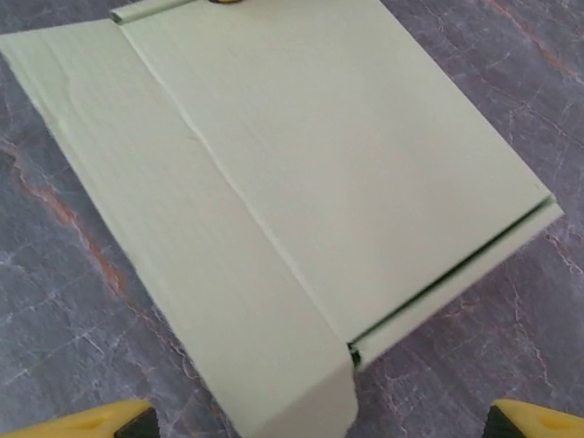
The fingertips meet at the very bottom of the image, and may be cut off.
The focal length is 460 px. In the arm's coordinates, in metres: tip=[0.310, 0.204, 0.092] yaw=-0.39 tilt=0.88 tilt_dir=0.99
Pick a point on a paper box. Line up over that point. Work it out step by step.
Paper box: pixel (304, 190)
Where the gripper would land: (295, 428)
Offset right in the image: about 0.001 m
Offset up in the image: about 0.073 m
Image right, in the arm's axes = (cos(yaw), sin(yaw)) = (cos(-0.39), sin(-0.39)) = (0.925, -0.380)
Image up, in the arm's axes = (-sin(yaw), cos(yaw)) = (0.380, 0.925)
Move = offset right * image right + offset up * image up = 0.001 * (0.925, -0.380) + 0.073 * (0.380, 0.925) = (0.029, 0.067) m
Target = tip + move = (0.310, 0.204) + (0.029, 0.067) = (0.339, 0.271) m
Distance to move = sqrt(0.029^2 + 0.067^2) = 0.073 m
Lined up to begin with (within 0.02 m)? 0.073 >= 0.02, so no
